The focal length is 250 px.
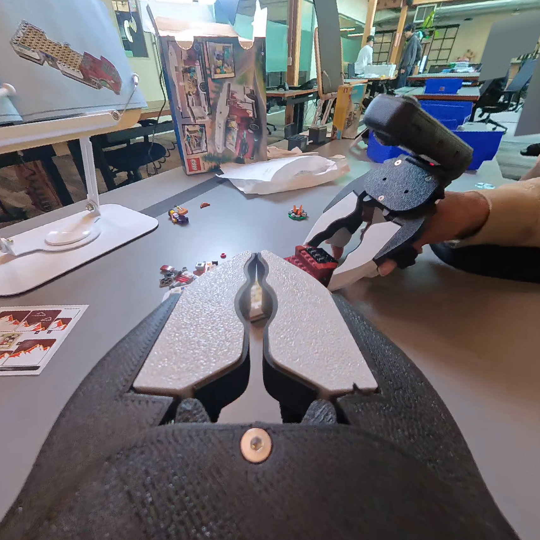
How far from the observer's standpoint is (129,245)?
37.2cm

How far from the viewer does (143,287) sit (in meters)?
0.298

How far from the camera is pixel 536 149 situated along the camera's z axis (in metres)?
1.897

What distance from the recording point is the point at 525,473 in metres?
0.167

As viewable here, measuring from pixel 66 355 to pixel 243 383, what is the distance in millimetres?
237

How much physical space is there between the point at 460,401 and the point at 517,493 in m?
0.054

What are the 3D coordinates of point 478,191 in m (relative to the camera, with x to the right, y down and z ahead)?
(0.221, -0.084, 0.287)

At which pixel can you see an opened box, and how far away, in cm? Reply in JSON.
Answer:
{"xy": [217, 99], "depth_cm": 56.8}

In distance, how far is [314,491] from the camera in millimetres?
44

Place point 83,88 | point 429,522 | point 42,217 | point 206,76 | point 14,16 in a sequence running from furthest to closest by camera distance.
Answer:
1. point 206,76
2. point 42,217
3. point 83,88
4. point 14,16
5. point 429,522

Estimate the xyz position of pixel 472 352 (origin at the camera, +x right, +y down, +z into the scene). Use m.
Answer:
(0.179, 0.073, 0.237)

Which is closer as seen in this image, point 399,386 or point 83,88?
point 399,386

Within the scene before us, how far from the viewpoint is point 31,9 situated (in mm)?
261

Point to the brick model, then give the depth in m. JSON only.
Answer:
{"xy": [307, 256], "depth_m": 0.287}

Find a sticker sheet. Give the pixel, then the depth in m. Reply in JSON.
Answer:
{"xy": [16, 338], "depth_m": 0.236}

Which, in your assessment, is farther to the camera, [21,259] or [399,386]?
[21,259]

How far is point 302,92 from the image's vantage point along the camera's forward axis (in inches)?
125.33

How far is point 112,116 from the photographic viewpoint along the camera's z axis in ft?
1.107

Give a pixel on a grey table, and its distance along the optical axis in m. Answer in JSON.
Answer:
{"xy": [36, 416], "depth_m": 0.182}

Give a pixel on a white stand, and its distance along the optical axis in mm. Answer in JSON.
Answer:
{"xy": [59, 240], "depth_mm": 357}

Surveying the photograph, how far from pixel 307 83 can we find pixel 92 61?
12.820ft

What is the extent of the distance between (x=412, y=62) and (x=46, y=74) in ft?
22.600
